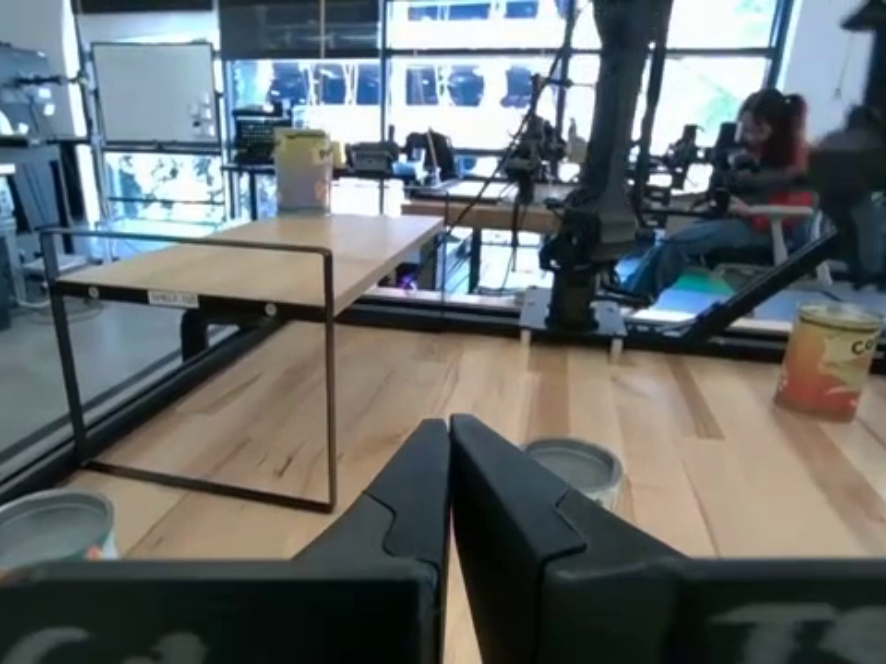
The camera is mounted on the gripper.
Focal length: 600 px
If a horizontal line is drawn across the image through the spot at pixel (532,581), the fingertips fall above it.
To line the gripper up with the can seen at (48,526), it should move 0.193 m to the left and 0.147 m down.
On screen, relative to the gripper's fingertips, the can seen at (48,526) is lower.
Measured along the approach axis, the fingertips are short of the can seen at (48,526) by 0.167 m.
